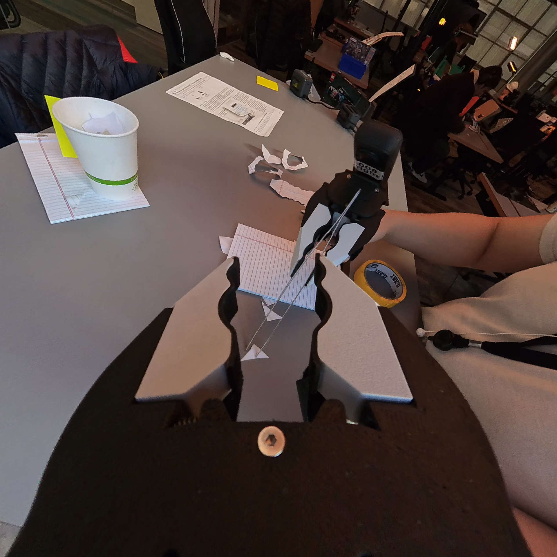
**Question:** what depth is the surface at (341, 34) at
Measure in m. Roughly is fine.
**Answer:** 3.28 meters

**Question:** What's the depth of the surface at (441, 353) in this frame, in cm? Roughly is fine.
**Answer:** 35 centimeters

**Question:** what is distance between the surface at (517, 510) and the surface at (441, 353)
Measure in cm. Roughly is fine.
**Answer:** 17 centimeters

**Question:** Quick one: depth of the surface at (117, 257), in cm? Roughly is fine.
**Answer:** 32 centimeters

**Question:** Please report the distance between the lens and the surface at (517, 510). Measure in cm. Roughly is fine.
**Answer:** 22 centimeters

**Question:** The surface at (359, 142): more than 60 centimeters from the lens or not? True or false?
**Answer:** False

